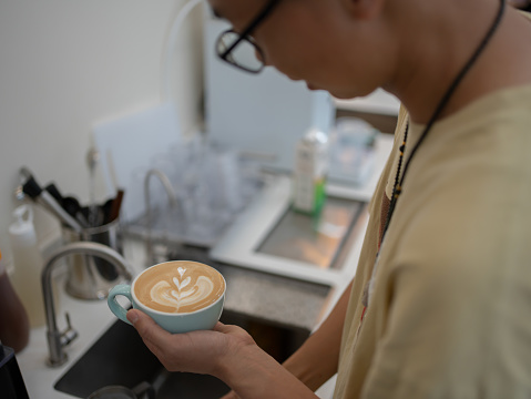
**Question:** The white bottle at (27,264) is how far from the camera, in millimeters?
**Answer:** ~1031 mm.

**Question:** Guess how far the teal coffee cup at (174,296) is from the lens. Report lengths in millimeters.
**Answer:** ~761 mm.

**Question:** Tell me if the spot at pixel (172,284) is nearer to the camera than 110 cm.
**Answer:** Yes.

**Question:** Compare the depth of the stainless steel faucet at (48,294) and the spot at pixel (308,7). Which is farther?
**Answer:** The stainless steel faucet at (48,294).

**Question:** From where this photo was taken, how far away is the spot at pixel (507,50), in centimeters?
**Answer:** ~63 cm.

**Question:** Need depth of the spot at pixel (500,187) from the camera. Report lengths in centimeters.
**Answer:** ~60 cm.

